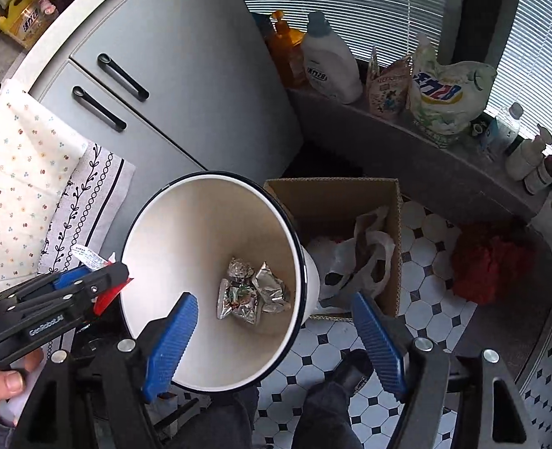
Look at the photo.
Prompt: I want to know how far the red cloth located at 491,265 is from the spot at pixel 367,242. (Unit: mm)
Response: 393 mm

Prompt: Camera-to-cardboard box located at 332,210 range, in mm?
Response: 650 mm

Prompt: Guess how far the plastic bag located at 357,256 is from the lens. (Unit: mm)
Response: 643 mm

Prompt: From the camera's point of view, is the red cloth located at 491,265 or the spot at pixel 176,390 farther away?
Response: The spot at pixel 176,390

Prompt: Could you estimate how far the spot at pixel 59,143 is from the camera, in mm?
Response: 242 mm

